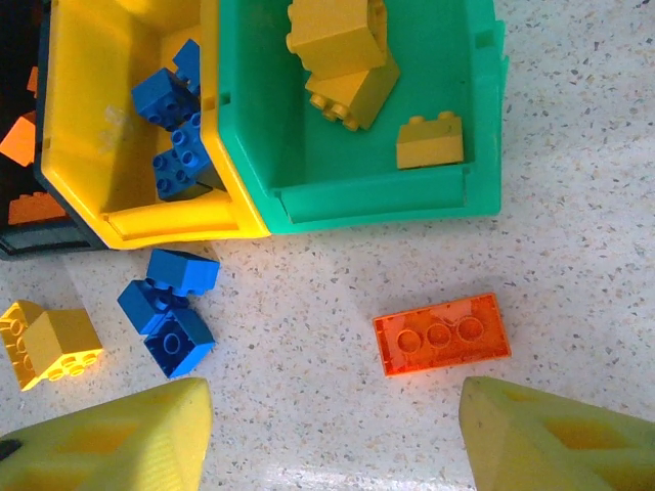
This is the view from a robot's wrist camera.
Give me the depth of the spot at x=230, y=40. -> The spot at x=230, y=40 sits about 18.6 cm away.
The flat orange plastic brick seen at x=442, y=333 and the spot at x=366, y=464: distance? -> I'd say 8.8 cm.
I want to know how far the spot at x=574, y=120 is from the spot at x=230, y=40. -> approx 17.5 cm
